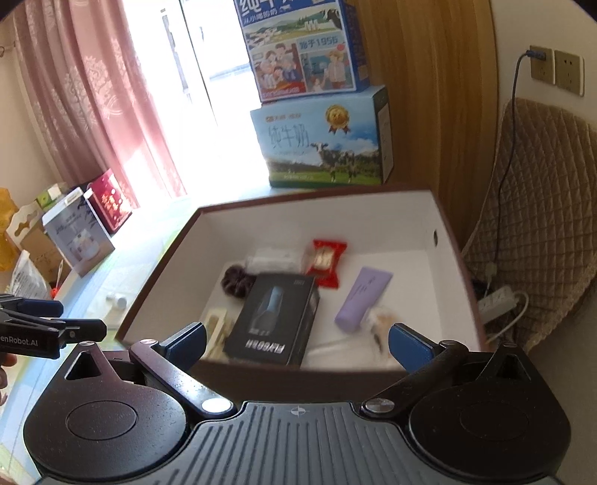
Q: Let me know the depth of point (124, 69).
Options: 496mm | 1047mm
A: 1047mm
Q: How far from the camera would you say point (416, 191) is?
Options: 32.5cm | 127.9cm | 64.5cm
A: 32.5cm
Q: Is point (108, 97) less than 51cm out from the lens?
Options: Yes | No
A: No
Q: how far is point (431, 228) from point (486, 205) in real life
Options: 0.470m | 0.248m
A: 0.470m
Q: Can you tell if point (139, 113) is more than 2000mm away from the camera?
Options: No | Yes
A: No
